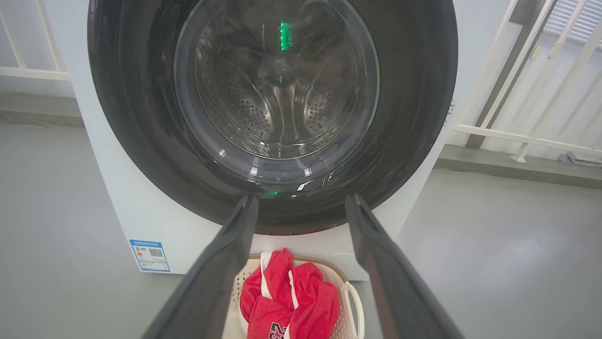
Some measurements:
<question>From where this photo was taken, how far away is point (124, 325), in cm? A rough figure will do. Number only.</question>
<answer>47</answer>
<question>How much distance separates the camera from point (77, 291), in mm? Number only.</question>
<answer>512</answer>
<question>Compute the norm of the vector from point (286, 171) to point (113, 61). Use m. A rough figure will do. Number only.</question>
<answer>0.30</answer>
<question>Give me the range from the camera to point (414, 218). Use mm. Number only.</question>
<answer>910</answer>
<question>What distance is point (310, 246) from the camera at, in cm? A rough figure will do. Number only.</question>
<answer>52</answer>
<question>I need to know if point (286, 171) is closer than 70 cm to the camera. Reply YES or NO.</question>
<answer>YES</answer>
